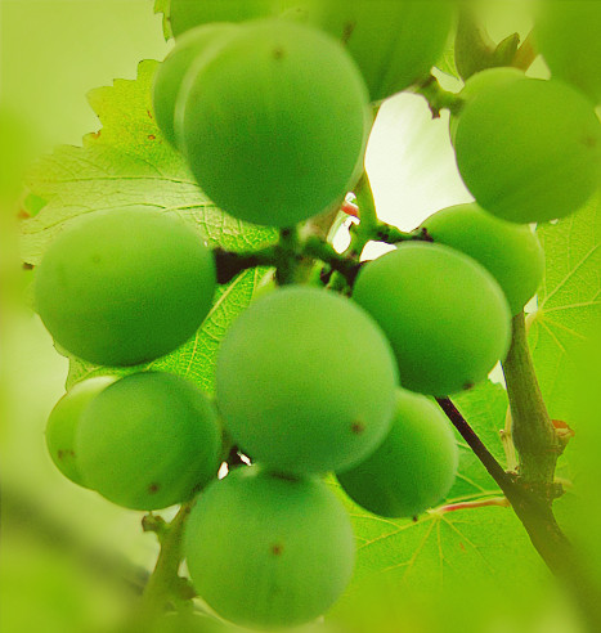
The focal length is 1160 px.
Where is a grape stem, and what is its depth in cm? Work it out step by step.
Position in the image: (166, 570)
Opposite edges: (151, 623), (183, 503)
Apparent size = √((183 − 151)² + (623 − 503)²) = 124 px
Physical size ≈ 1.2 cm
Distance = focal length × physical size ÷ apparent size = 1160 × 1.2 ÷ 124 = 11.2 cm
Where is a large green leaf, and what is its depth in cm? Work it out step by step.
Position in the image: (138, 183)
Opposite edges: (89, 95), (210, 389)
Apparent size = √((210 − 89)² + (389 − 95)²) = 318 px
Physical size ≈ 4.5 cm
Distance = focal length × physical size ÷ apparent size = 1160 × 4.5 ÷ 318 = 16.4 cm
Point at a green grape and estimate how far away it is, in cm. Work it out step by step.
Position in the image: (273, 122)
Opposite edges: (263, 223), (286, 22)
Apparent size = √((286 − 263)² + (223 − 22)²) = 202 px
Physical size ≈ 1.7 cm
Distance = focal length × physical size ÷ apparent size = 1160 × 1.7 ÷ 202 = 9.8 cm
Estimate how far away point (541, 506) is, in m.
0.129
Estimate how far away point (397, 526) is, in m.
0.170
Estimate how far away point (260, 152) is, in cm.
9.6
